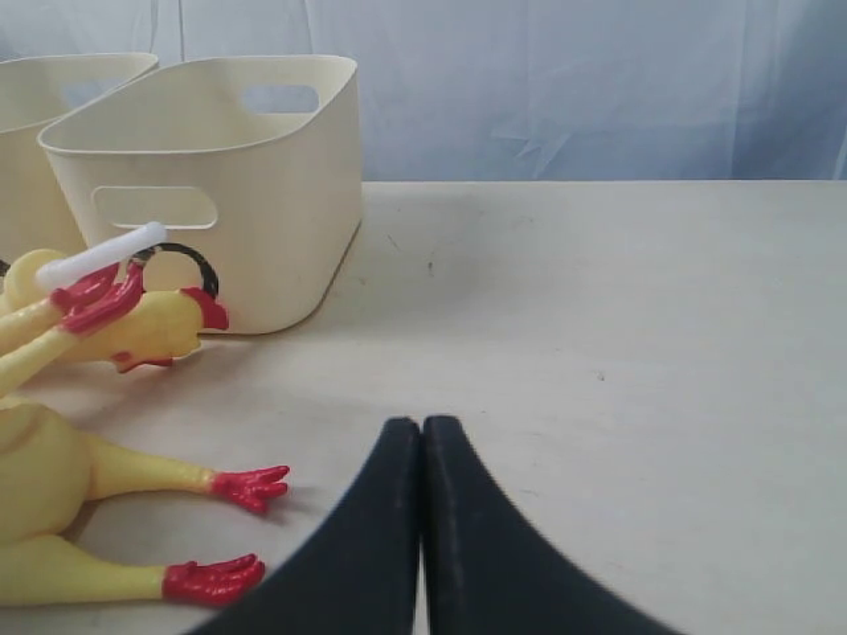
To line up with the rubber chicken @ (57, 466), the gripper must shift left.
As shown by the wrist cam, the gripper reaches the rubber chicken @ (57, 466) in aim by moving down.
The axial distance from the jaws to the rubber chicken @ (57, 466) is 16.1 cm.
